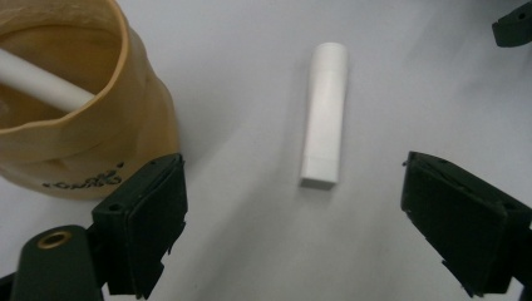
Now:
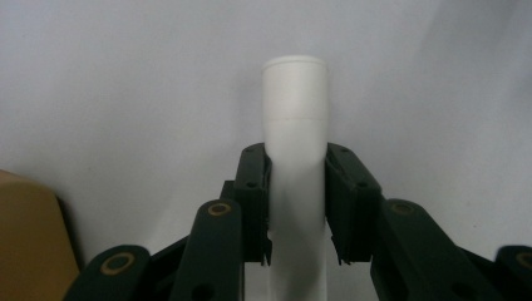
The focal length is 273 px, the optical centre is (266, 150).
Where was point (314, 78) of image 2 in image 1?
[342, 57]
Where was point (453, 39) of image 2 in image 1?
[424, 63]
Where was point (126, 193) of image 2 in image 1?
[212, 116]
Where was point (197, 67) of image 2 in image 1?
[269, 56]
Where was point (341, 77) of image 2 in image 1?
[356, 73]
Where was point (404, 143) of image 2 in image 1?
[393, 113]
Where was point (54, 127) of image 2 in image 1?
[174, 74]
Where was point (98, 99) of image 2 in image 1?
[205, 64]
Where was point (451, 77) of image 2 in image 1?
[423, 82]
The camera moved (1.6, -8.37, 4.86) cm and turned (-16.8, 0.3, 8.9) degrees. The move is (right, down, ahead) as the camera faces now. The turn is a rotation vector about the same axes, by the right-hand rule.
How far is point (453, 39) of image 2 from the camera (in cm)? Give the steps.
Same point in image 1: (424, 63)
Lens distortion: small
With the camera's turn undone = (424, 63) rotated by (16.8, -0.3, -8.9) degrees = (424, -66)
Shift in y = -66 - 39 = -105 px
Pixels from centre = -66 - 150 = -216 px
Depth = (focal length * move down - pixels from centre * move ahead) / shift = (273 * (-8.37) - (-216) * 4.86) / (-105) = (-2285.01 - (-1049.76)) / (-105) = -1235.25 / (-105) = 11.8 cm
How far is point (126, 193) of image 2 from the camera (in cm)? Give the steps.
Same point in image 1: (212, 116)
Lens distortion: small
With the camera's turn undone = (212, 116) rotated by (16.8, -0.3, -8.9) degrees = (195, 39)
Shift in y = 39 - 193 = -154 px
Pixels from centre = 39 - 150 = -111 px
Depth = (focal length * move down - pixels from centre * move ahead) / shift = (273 * (-8.37) - (-111) * 4.86) / (-154) = (-2285.01 - (-539.46)) / (-154) = -1745.55 / (-154) = 11.3 cm
